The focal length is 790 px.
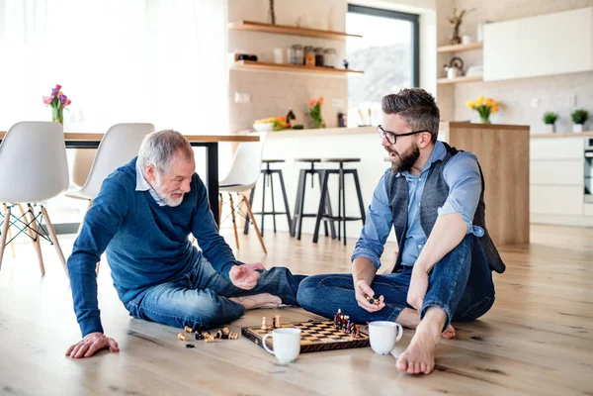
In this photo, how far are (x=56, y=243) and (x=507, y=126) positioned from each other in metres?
3.33

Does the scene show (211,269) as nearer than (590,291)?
Yes

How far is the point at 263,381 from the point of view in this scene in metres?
2.07

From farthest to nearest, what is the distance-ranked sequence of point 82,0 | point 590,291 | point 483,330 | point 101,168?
point 82,0
point 101,168
point 590,291
point 483,330

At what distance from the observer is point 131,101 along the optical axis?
6656mm

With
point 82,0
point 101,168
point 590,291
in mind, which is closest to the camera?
point 590,291

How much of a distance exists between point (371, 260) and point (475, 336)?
434 millimetres

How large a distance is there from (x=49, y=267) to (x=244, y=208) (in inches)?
112

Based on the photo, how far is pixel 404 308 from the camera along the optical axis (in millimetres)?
2680

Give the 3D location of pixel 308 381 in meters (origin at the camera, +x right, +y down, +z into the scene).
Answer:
(0.03, 0.48, 2.06)

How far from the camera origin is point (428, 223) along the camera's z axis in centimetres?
258

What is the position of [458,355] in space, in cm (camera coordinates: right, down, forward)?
(49, 47, 237)

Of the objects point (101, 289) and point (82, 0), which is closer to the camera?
point (101, 289)

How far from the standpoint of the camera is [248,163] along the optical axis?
18.5 feet

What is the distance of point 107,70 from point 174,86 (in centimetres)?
62

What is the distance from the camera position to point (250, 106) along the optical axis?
7.48m

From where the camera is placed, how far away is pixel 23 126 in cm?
399

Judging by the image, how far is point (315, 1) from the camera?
7.95 meters

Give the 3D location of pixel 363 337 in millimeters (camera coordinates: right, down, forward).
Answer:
(209, 436, 2473)

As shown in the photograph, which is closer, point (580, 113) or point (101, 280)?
point (101, 280)

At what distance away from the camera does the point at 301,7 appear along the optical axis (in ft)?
25.7

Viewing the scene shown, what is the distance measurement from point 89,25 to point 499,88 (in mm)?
4456

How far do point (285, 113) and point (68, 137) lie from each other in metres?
3.70
